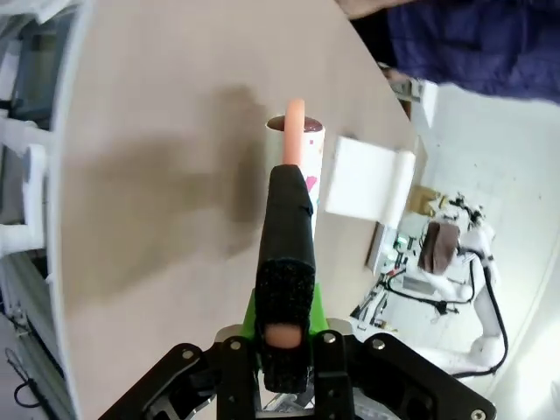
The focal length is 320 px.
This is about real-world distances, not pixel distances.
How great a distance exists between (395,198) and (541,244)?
12.502 feet

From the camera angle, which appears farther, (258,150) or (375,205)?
(375,205)

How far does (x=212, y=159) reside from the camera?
0.210 m

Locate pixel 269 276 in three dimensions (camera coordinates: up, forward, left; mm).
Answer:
(-16, 102, 6)

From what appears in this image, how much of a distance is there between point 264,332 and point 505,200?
397.3 cm

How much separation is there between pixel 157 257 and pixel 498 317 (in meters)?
1.165

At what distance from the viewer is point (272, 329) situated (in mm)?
107

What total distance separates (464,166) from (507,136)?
675mm

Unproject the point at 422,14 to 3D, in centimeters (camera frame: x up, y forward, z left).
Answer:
(42.1, 48.8, -27.0)

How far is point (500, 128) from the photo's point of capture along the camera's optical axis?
3005 mm

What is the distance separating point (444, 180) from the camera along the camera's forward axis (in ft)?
11.377

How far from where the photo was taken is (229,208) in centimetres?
24.4

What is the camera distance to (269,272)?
0.333ft

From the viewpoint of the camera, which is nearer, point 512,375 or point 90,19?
point 90,19

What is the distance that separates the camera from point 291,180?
5.89 inches

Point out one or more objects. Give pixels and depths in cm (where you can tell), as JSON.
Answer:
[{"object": "table", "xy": [157, 175], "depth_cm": 17.2}, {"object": "roller", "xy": [308, 148]}]

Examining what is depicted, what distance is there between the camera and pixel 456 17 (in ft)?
1.473
